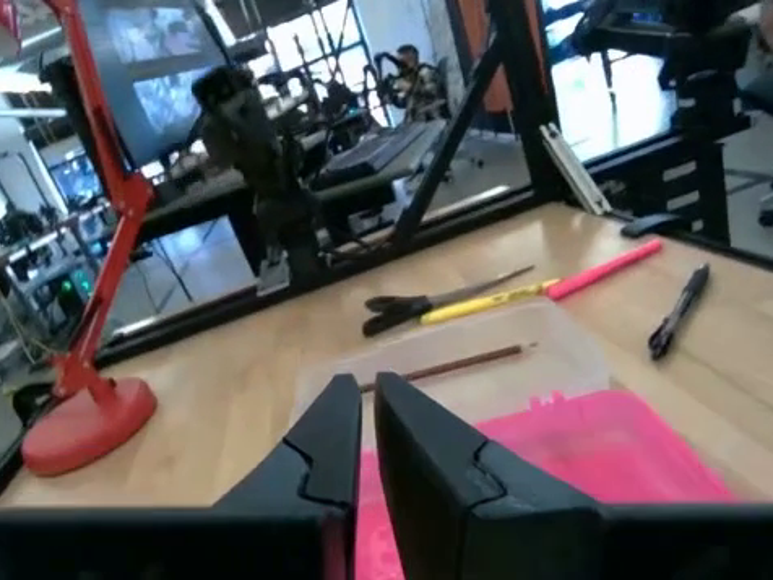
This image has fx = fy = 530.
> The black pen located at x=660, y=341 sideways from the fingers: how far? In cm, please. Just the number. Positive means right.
+24.1
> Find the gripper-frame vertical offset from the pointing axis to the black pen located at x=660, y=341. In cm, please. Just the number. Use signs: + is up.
-10.4
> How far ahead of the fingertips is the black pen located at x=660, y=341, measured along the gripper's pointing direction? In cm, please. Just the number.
24.9
